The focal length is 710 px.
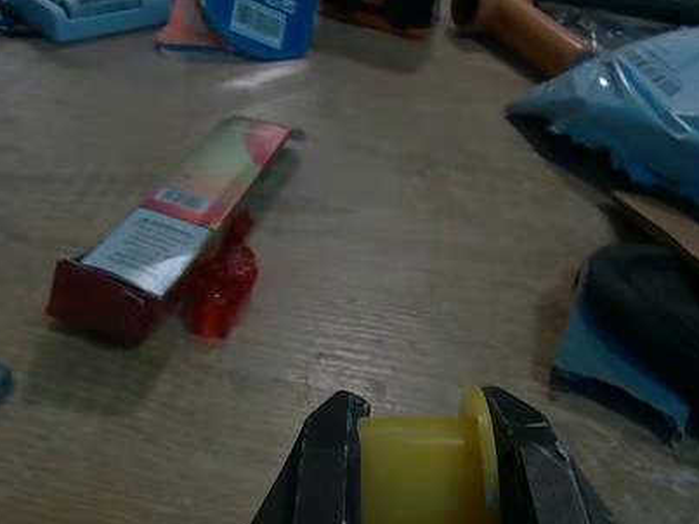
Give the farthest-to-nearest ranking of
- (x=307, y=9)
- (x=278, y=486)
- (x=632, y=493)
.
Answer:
(x=307, y=9) → (x=632, y=493) → (x=278, y=486)

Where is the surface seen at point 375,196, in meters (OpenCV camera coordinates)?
(0.012, -0.029, 0.331)

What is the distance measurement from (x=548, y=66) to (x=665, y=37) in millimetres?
83

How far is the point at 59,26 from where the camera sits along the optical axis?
40.0 cm

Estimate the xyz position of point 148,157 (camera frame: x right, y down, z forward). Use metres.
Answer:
(-0.091, -0.047, 0.328)

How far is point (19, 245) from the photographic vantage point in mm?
265

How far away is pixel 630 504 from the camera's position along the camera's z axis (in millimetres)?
212

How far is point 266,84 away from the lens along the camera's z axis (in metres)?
0.411

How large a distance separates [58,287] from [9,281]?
39mm

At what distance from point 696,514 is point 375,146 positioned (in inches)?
9.01

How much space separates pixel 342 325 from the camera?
0.845 feet

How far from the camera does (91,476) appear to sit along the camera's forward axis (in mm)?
193

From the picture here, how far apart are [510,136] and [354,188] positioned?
0.121 metres

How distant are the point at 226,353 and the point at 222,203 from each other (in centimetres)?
5.6

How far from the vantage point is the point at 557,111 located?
1.297 ft

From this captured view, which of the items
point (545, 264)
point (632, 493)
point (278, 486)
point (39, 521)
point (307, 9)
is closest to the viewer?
point (278, 486)

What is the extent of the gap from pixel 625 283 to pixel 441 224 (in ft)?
0.300

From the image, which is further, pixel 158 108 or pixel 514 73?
pixel 514 73

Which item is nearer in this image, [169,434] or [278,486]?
[278,486]

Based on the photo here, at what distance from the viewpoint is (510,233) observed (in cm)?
32.5

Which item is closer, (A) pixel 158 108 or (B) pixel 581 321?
(B) pixel 581 321

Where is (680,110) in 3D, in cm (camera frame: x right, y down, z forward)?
(16.9, -7.7, 36.5)

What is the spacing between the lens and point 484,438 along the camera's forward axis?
0.093 m
